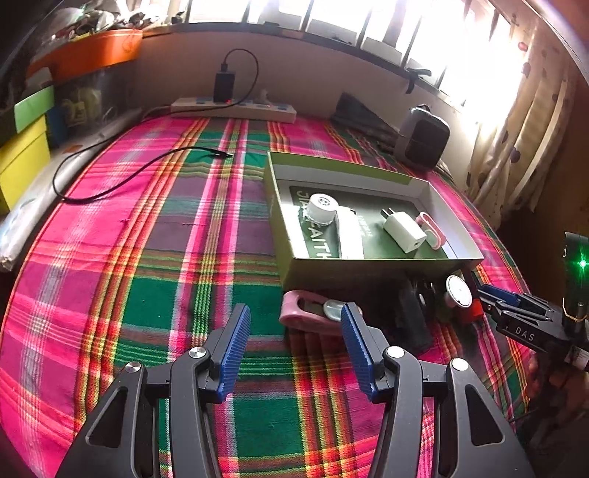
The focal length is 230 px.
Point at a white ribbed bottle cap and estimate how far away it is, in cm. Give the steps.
Position in the image: (322, 206)
Opposite edges: (308, 204), (335, 214)
Apparent size = sqrt((335 - 308)**2 + (214 - 204)**2) = 29 px
True size ~ 2.7 cm
Depth = focal length * true size / apparent size = 230 * 2.7 / 29 = 21.4 cm
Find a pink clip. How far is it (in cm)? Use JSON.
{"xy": [436, 239], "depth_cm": 22.9}
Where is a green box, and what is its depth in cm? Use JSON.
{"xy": [369, 189], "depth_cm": 27.9}
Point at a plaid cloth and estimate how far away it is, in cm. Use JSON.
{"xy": [123, 278], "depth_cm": 13.2}
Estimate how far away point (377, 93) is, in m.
0.461
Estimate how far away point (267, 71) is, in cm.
40.2
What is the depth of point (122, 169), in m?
0.208
